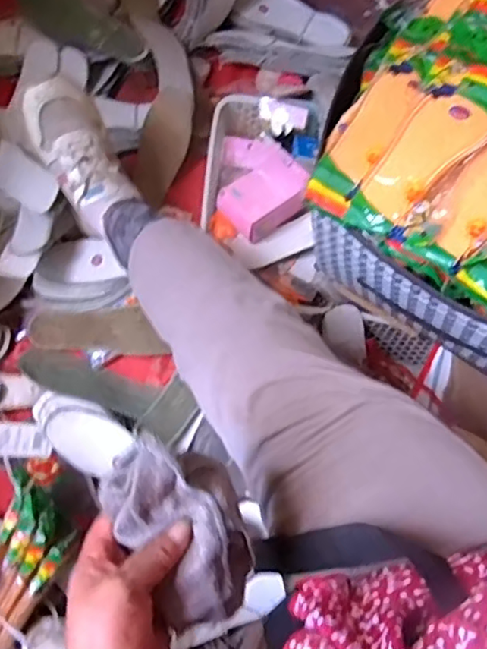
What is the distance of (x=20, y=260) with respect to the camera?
81.2cm

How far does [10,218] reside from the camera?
847 millimetres

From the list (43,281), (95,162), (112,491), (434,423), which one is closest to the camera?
(112,491)

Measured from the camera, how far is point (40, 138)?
750 millimetres

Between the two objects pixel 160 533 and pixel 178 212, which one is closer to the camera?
pixel 160 533

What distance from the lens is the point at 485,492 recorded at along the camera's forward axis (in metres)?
0.445

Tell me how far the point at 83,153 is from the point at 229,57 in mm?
321

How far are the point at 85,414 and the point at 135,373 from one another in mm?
88

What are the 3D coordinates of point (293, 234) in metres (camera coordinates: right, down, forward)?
(0.064, -0.116, 0.780)

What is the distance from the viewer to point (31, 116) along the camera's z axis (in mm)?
733

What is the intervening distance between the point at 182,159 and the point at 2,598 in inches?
24.50

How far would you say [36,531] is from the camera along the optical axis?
2.196 ft

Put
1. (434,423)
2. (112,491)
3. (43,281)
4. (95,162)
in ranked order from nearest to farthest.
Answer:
1. (112,491)
2. (434,423)
3. (95,162)
4. (43,281)

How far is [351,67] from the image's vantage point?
0.639 m

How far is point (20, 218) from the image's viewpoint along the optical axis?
2.750 ft

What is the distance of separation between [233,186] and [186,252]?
0.182 meters

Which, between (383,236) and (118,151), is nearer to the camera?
(383,236)

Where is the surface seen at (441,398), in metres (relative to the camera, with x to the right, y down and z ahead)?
(0.248, 0.093, 0.739)

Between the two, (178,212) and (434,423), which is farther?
(178,212)

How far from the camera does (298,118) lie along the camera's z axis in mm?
849

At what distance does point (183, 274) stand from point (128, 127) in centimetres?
40.7

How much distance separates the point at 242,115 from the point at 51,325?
0.402 metres

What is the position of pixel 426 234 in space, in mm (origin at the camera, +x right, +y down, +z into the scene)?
(157, -77, 513)
